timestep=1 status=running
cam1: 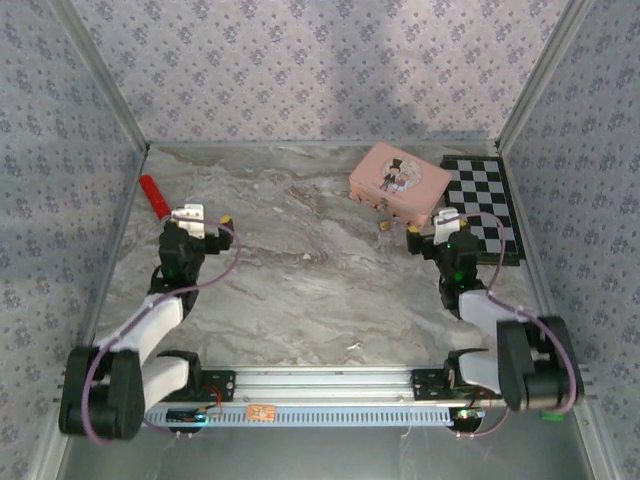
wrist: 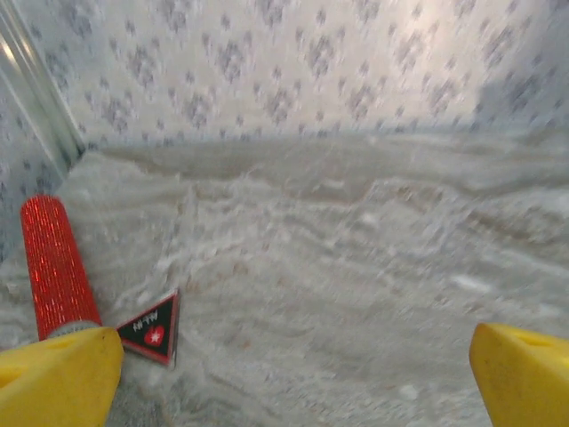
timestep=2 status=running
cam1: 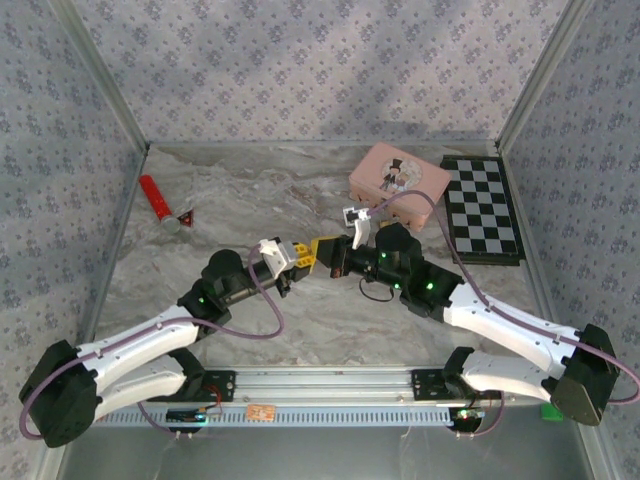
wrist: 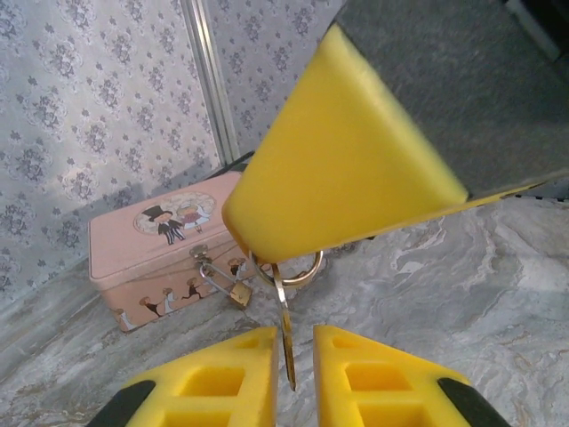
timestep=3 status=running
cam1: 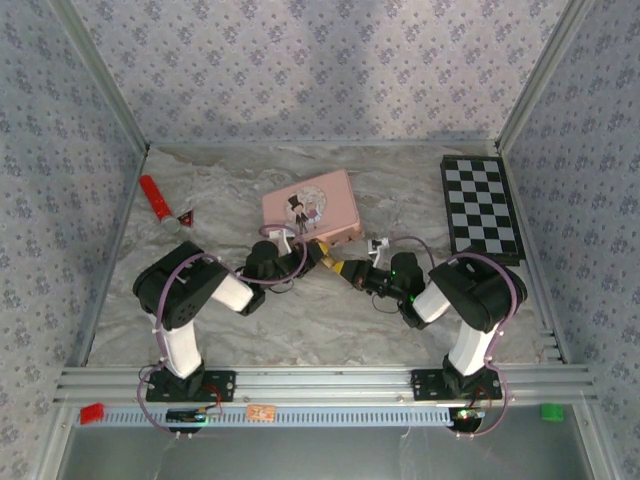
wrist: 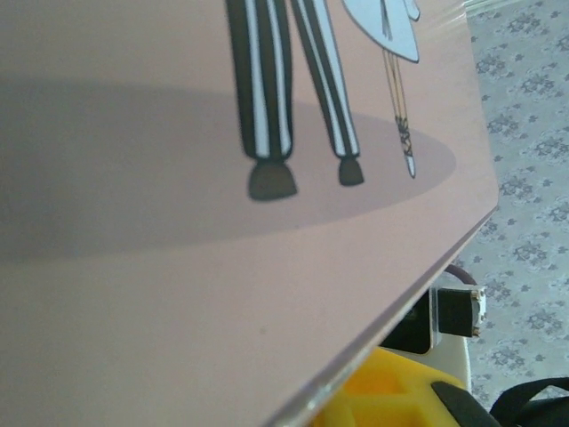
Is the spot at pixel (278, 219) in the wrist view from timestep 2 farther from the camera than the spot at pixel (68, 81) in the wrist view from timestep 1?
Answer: No
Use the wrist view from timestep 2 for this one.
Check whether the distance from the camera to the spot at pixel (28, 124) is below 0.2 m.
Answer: No
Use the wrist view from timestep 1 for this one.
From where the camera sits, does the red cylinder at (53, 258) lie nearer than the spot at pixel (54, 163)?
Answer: Yes
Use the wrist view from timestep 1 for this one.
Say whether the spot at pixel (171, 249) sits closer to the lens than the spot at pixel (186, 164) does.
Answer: Yes
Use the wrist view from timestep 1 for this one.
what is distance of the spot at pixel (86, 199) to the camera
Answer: 0.406 m
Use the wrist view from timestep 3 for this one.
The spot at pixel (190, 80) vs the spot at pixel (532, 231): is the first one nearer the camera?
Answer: Yes
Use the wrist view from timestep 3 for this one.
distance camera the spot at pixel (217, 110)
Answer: 0.061 m
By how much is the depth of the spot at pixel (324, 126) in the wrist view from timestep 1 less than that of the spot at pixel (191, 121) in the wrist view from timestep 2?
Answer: 0.298 m
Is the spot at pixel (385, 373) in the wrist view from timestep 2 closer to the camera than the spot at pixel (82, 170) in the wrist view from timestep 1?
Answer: Yes
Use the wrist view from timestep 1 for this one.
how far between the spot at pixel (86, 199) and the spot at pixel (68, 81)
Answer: 0.181 m
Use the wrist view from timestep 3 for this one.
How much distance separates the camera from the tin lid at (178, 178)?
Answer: 0.053 m
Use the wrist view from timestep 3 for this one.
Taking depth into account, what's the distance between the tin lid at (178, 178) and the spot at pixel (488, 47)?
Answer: 0.762 m
